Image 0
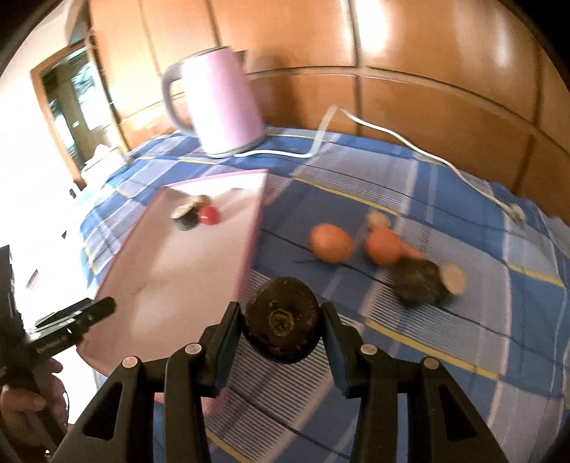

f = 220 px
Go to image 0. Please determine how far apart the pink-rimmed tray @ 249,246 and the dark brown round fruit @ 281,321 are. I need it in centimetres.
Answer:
11.7
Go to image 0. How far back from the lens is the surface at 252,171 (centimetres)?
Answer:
29.3
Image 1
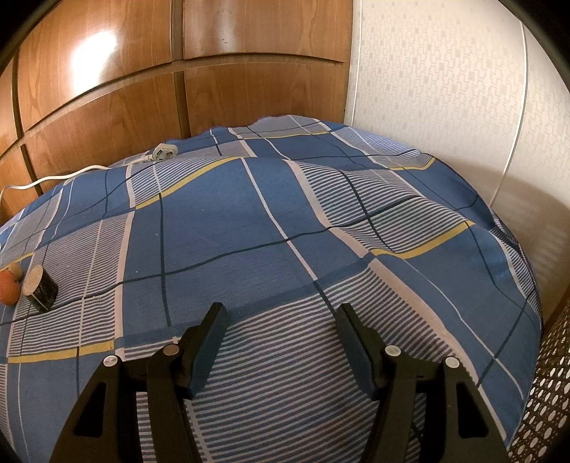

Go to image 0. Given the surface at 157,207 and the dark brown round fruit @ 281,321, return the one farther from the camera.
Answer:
surface at 157,207
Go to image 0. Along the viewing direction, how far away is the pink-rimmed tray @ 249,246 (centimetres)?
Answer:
20.2
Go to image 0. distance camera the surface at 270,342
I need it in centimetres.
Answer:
9.0
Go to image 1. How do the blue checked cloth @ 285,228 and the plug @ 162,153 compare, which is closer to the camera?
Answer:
blue checked cloth
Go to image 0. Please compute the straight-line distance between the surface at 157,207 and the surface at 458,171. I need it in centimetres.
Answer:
54.5
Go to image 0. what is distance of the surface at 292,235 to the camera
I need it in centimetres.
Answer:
24.5
